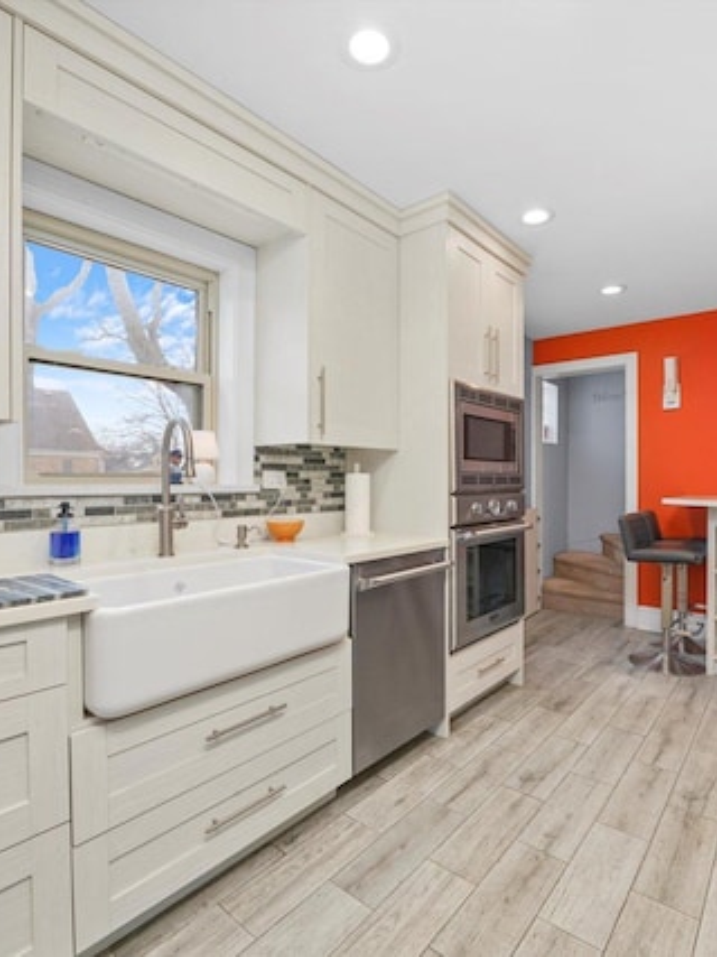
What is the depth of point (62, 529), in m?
1.61
